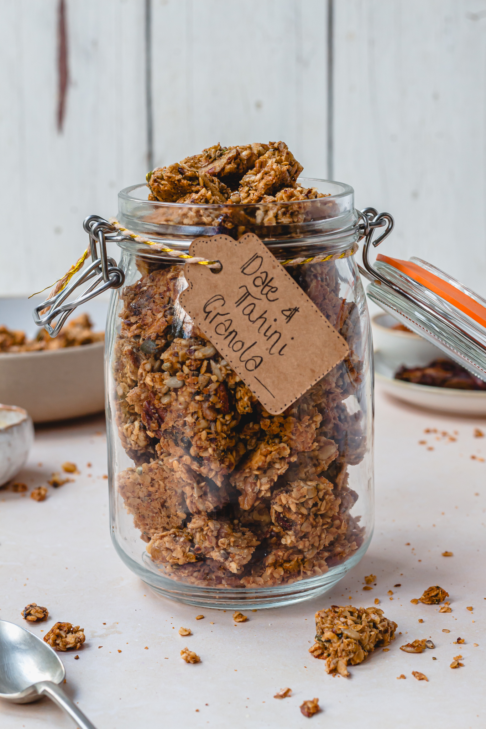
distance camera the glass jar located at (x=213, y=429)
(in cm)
approx. 42.6 centimeters
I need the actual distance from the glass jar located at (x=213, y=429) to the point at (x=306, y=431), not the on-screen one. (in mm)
approx. 36 millimeters
